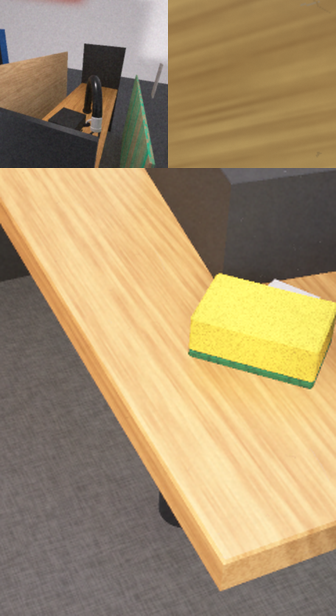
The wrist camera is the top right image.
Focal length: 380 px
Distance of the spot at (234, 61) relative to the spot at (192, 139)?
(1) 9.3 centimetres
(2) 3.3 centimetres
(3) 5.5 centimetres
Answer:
2
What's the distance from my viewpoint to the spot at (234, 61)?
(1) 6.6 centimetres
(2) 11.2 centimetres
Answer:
2
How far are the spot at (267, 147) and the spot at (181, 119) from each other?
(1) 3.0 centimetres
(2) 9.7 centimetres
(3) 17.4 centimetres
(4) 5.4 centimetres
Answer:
1
